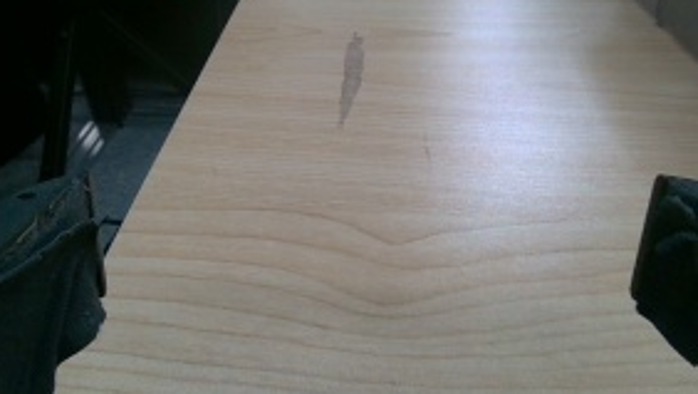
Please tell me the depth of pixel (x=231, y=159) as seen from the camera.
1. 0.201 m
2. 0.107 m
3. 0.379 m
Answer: 1
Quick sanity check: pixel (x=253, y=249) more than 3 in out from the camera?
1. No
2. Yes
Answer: 2
